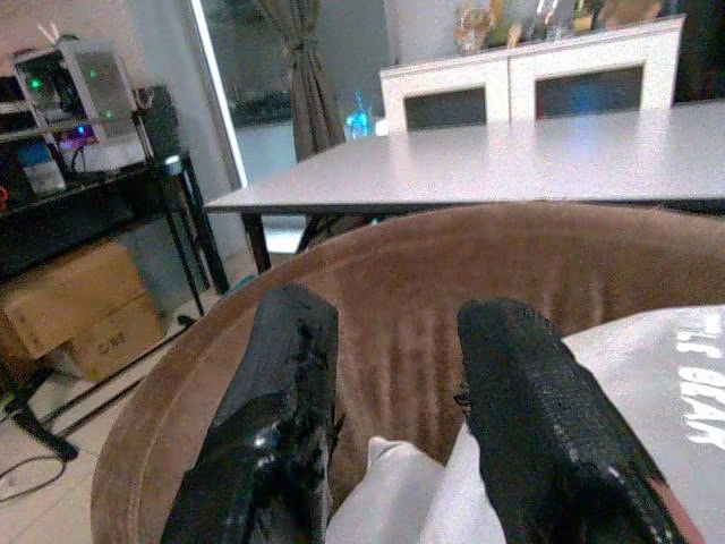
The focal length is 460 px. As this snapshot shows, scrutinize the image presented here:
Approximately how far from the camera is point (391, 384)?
21.17 inches

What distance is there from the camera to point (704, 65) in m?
0.995

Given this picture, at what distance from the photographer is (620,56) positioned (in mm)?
1009

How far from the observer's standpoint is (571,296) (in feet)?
1.572

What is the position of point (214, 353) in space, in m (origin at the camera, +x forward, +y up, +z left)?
(0.518, -0.095, 0.168)

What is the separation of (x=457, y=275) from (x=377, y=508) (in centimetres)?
25.5

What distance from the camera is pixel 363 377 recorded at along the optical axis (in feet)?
1.783

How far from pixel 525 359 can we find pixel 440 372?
464mm

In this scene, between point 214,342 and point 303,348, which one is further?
point 214,342

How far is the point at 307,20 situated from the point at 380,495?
1573mm

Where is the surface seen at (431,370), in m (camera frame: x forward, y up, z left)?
(0.525, -0.116, -0.076)

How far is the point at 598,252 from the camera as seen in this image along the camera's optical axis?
0.479 meters

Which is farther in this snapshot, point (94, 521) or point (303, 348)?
point (94, 521)

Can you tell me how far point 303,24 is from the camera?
5.186 feet

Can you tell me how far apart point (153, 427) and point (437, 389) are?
0.307m

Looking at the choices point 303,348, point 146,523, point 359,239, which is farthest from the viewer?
point 359,239

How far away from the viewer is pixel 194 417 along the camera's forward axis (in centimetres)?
48.8

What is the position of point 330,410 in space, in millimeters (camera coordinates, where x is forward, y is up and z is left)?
(71, -22, 5)

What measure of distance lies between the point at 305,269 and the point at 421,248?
0.149m

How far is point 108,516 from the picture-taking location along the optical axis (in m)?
0.454

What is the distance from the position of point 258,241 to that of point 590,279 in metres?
0.647

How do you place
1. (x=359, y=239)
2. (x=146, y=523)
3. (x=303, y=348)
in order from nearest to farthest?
(x=303, y=348)
(x=146, y=523)
(x=359, y=239)

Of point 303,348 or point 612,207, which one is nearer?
point 303,348
